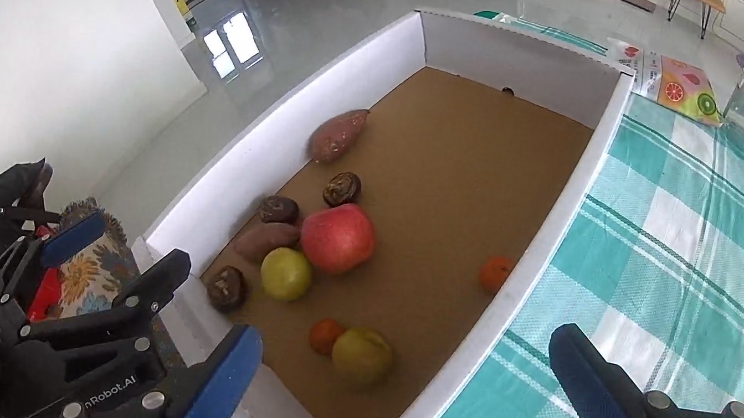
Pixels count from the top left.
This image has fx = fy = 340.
<question>Does the orange fruit located at (495, 271) appear somewhere other than right of the photo's centre?</question>
<answer>no</answer>
<question>In a mirrored copy of this image, which would be further left, the orange fruit located at (495, 271) or the small dark fruit located at (276, 208)?</question>
<answer>the orange fruit</answer>
<question>Would the small dark fruit located at (276, 208) have a bigger row number than the orange fruit located at (495, 271) in an image array where row 0 is the top?</question>
<answer>no</answer>
